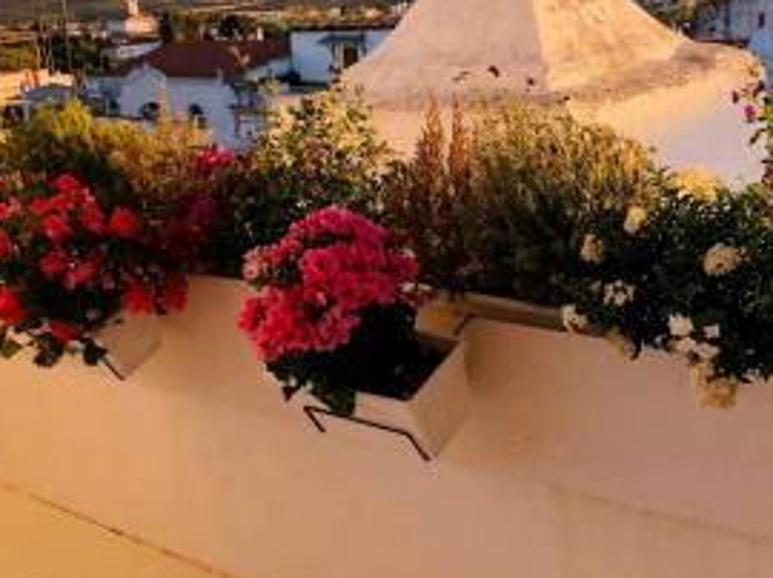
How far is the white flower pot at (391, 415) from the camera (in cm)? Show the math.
Endpoints: (300, 403), (468, 403)
True span ≈ 32.5 cm
Span in pixels = 468 - 300 = 168 px
Focal length ≈ 1110 px
Distance = focal length * true span / span in pixels = 1110 * 32.5 / 168 = 214.7 cm
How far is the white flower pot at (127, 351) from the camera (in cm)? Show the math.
Endpoints: (126, 313), (126, 379)
True span ≈ 16.8 cm
Span in pixels = 379 - 313 = 66 px
Distance = focal length * true span / span in pixels = 1110 * 16.8 / 66 = 282.5 cm
